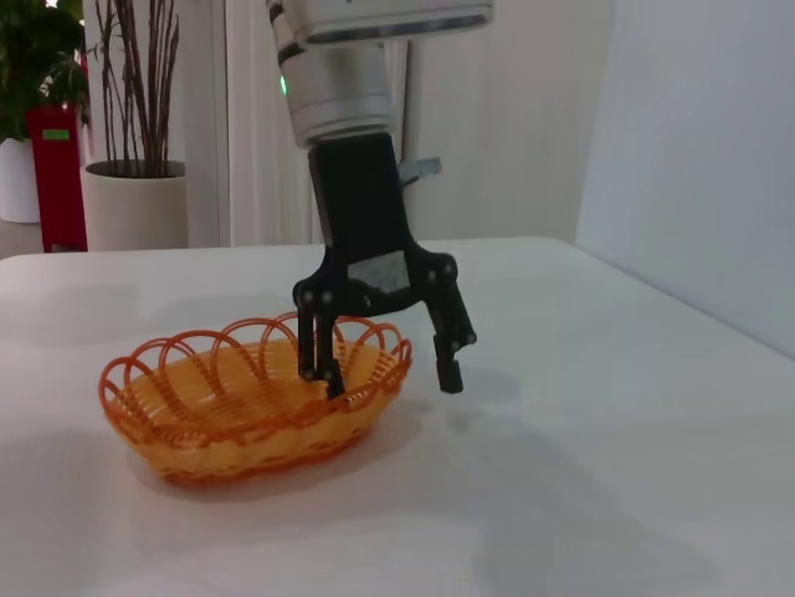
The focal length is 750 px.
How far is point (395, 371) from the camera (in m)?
0.408
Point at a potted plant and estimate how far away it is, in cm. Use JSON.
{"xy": [133, 192], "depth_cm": 235.0}
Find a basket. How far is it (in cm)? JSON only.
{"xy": [221, 413], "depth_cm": 44.4}
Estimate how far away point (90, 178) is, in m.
2.430
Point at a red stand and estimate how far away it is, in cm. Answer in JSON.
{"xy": [54, 127], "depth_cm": 316.0}
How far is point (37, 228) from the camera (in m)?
3.506
